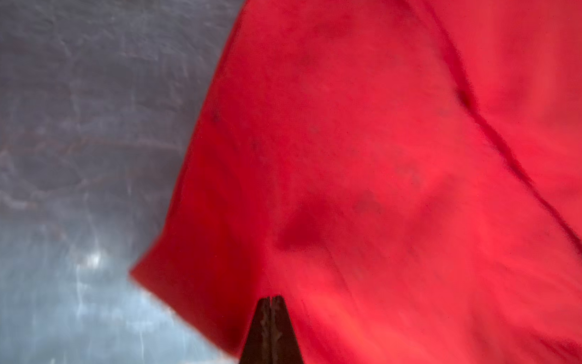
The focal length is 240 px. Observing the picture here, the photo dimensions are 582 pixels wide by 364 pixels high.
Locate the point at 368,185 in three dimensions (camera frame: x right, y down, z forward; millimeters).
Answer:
(37, 1, 121)

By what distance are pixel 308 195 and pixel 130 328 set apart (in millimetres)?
104

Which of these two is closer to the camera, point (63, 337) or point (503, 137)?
point (63, 337)

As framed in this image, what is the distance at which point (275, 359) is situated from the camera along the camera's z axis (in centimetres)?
6.6

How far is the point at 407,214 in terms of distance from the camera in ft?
0.405

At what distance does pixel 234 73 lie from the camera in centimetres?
10.4

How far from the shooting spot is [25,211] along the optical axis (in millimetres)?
87

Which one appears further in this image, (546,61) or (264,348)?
(546,61)

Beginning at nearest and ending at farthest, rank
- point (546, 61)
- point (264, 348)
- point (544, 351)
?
point (264, 348), point (546, 61), point (544, 351)

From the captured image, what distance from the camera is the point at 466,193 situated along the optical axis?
129 mm

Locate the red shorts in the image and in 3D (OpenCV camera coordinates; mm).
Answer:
[374, 148], at (40, -15, 119)

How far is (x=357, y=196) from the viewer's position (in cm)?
12.1

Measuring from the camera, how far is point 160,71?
9.5 cm

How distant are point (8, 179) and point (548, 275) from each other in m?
0.265

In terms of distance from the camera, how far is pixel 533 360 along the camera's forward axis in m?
0.150

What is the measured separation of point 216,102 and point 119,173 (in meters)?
0.051

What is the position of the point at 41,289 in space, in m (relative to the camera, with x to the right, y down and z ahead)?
(-0.107, 0.043, 0.094)
